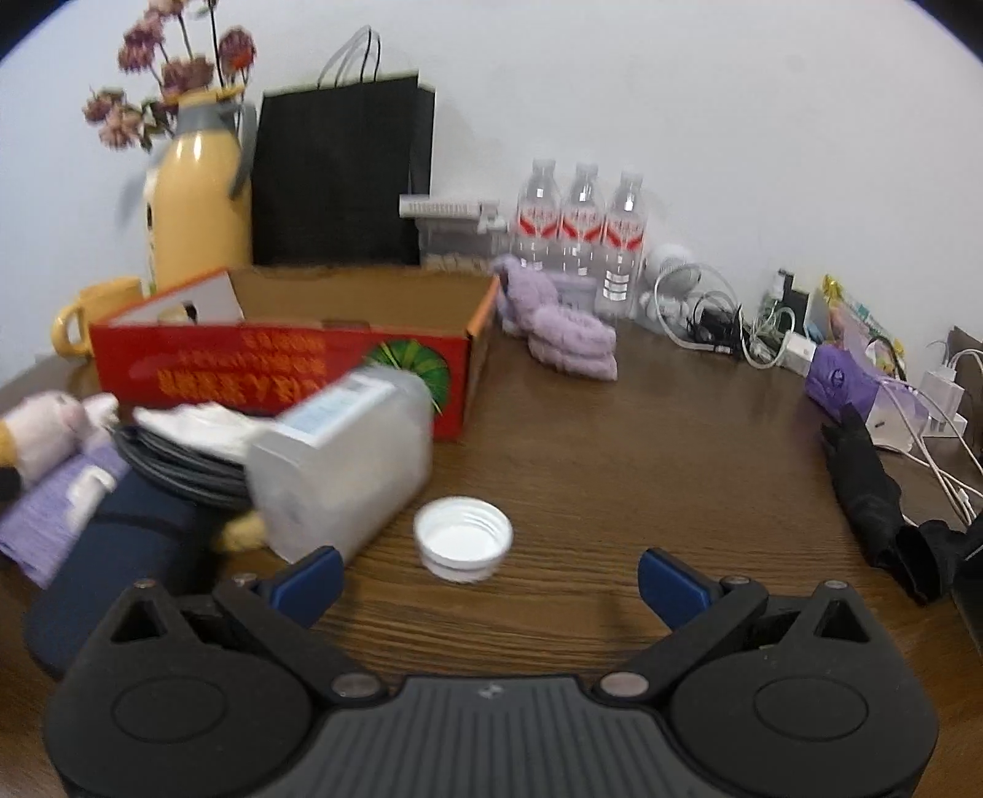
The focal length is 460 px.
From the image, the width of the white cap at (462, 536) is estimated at forty millimetres.
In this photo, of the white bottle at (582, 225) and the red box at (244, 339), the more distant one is the white bottle.
